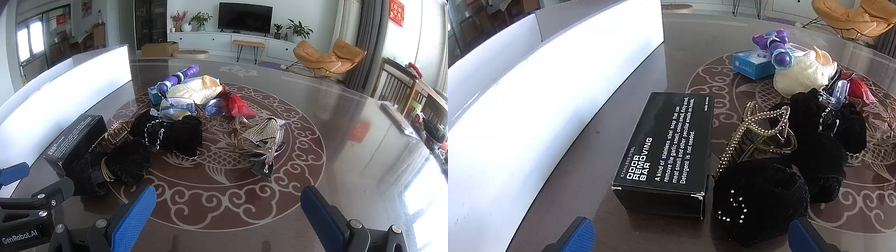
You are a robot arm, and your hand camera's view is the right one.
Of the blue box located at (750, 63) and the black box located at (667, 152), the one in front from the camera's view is the black box.
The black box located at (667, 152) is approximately 5.8 centimetres in width.
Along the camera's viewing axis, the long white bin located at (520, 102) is 13.6 centimetres out.
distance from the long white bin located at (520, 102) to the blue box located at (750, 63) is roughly 25.1 centimetres
